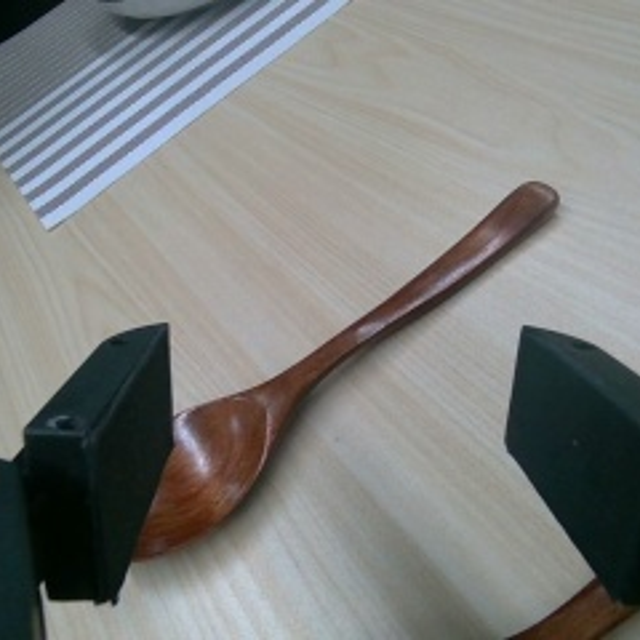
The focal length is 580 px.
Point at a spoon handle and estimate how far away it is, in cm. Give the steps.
Position in the image: (526, 206)
Edges: (291, 392), (552, 189)
Size in pixels = √((552 - 291)² + (392 - 189)²) = 331 px
Physical size ≈ 10.8 cm
Distance from the camera = focal length · physical size / size in pixels = 580 · 10.8 / 331 = 18.9 cm
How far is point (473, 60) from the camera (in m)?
0.256
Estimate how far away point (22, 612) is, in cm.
4.8
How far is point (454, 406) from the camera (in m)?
0.167
